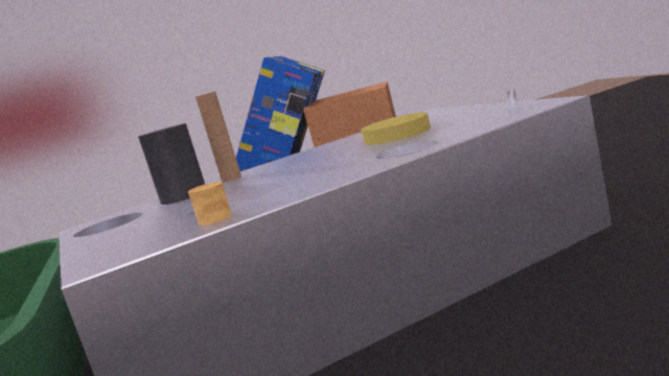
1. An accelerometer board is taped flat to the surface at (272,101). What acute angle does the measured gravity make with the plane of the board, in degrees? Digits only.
0
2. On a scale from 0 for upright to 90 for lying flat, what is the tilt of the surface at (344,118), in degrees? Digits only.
0
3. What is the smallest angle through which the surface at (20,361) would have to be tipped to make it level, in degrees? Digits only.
90
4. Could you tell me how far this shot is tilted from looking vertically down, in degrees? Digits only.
79
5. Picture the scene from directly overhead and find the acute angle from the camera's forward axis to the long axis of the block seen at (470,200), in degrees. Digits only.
67
